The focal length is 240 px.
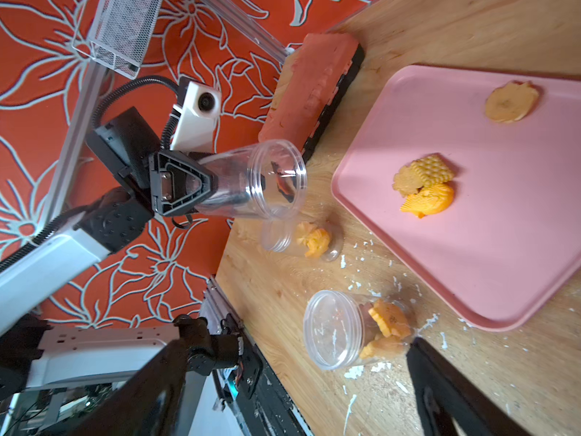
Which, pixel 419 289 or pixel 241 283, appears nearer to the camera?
pixel 419 289

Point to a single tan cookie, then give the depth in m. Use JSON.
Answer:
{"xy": [511, 102], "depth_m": 0.242}

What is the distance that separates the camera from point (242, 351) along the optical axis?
21.49 inches

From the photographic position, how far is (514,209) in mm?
232

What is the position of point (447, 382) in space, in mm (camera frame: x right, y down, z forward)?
(47, 45, 72)

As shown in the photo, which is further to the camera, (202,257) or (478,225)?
(202,257)

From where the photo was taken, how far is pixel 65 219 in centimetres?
33.9

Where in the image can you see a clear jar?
(258, 181)

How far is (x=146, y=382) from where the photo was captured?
0.074 meters

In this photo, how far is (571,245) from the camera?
0.197m

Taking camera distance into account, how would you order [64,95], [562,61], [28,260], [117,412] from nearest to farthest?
[117,412] < [562,61] < [28,260] < [64,95]

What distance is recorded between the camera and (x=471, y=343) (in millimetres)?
237

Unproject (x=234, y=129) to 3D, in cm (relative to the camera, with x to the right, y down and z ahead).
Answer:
(-17.7, -26.6, 78.2)

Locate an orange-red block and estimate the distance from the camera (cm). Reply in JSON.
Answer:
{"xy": [311, 83], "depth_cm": 49.2}

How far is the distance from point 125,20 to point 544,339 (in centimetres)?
81.2

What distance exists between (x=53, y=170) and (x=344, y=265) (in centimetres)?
68.6

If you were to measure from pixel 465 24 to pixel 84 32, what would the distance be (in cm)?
76.3

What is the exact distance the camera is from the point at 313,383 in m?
0.379

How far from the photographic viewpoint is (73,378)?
38.5 cm

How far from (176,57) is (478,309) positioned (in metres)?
0.818
